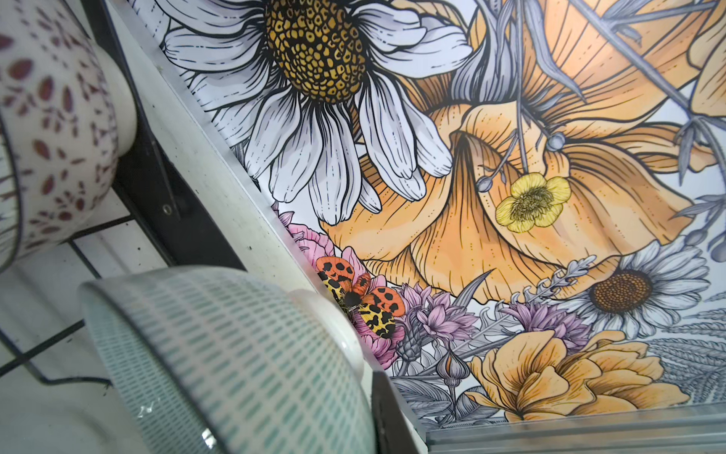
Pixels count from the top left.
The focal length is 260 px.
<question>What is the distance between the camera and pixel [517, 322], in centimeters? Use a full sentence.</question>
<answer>Measured from the camera, pixel [517, 322] is 32.4 centimeters away.</answer>
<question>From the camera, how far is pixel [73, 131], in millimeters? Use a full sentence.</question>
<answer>Pixel [73, 131] appears at a camera distance of 78 millimeters.</answer>
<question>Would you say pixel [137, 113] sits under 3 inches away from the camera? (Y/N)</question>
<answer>N</answer>
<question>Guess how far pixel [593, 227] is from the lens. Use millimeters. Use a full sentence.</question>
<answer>From where the picture was taken, pixel [593, 227] is about 264 millimeters away.</answer>
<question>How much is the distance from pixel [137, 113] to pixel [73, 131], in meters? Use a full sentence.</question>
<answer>A string stretched from pixel [137, 113] to pixel [73, 131] would measure 0.048 meters.</answer>
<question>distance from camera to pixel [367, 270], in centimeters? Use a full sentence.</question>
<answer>The range from the camera to pixel [367, 270] is 33.4 centimeters.</answer>
